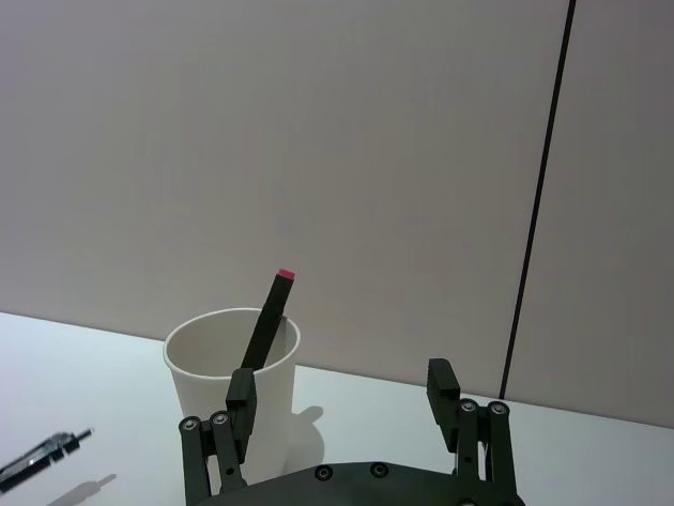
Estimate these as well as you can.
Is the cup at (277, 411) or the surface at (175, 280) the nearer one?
the cup at (277, 411)
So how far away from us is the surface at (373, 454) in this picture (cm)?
33.0 cm
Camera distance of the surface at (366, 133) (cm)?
33.9 cm
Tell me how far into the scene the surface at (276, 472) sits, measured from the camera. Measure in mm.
296 mm
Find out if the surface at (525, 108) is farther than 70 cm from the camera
no
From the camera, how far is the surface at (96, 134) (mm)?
407 mm
